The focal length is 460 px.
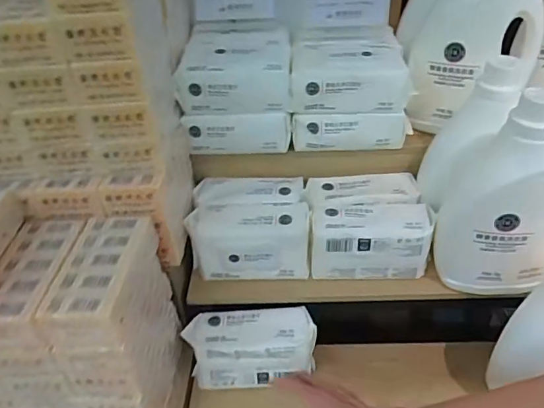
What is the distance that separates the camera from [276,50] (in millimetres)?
760

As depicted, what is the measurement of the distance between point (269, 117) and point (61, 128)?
0.312m

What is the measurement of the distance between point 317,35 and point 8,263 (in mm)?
613

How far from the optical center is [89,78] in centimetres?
56.4

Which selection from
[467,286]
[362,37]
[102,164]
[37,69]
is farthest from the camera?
[362,37]

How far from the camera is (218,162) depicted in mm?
818

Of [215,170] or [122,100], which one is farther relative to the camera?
[215,170]

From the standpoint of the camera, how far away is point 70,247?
0.599 metres

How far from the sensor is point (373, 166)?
836 mm

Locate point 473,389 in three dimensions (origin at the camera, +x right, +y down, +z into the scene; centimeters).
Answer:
(32.3, 29.6, 73.2)

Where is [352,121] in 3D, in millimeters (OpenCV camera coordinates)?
(132, -136, 752)

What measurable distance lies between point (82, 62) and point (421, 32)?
517mm

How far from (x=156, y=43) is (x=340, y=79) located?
11.43 inches

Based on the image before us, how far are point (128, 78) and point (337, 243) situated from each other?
378 millimetres

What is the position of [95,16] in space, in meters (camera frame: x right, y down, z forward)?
(-0.206, -0.218, 0.533)

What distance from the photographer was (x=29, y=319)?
516mm

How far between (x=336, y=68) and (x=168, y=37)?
0.269 meters

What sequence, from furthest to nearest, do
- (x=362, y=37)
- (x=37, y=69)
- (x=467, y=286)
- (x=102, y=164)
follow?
(x=362, y=37) > (x=467, y=286) > (x=102, y=164) > (x=37, y=69)

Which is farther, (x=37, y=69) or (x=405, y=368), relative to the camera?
(x=405, y=368)

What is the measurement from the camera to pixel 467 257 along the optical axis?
0.672m

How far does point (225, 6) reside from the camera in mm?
838

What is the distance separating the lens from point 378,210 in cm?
73.1

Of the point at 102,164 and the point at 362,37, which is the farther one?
the point at 362,37
